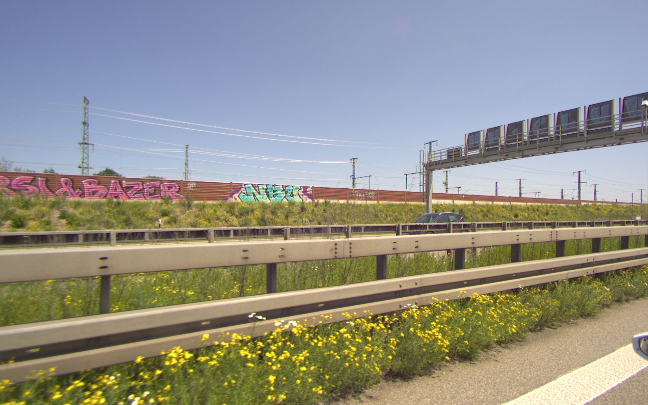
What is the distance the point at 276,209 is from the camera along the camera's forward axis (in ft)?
118

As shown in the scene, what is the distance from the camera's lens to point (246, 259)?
2.81 metres

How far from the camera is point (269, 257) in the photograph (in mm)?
2914

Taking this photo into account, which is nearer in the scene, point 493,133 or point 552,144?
point 552,144

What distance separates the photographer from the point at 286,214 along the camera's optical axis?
35.0m

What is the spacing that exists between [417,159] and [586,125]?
45.3 feet

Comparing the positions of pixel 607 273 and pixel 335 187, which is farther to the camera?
pixel 335 187

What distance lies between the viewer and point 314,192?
4137cm

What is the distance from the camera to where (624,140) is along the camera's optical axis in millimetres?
20792

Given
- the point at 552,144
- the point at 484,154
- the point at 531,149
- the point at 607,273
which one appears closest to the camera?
the point at 607,273

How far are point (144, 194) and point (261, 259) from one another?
33976 millimetres

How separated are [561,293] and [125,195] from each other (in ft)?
115

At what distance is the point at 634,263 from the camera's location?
6.63 meters

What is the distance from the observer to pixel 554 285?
15.8ft

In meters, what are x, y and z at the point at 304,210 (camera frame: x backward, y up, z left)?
(-36.81, -0.54, 2.43)

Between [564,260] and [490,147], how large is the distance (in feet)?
83.0

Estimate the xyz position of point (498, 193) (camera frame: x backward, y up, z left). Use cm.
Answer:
(-5922, 190, -3062)

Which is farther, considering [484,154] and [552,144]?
[484,154]

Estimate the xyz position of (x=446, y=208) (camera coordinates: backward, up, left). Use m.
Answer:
(-48.54, -0.52, -17.55)

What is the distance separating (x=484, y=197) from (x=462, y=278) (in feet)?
195

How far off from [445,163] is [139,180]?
1164 inches

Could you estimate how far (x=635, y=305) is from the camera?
5014 mm

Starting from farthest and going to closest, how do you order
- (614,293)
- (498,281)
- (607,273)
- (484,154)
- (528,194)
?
1. (528,194)
2. (484,154)
3. (607,273)
4. (614,293)
5. (498,281)
